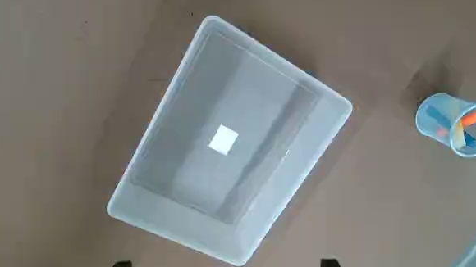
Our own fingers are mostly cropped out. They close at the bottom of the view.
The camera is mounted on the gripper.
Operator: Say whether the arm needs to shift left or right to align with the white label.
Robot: left
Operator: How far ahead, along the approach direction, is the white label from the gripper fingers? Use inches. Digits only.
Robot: 16
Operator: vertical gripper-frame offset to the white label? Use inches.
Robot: up: 1
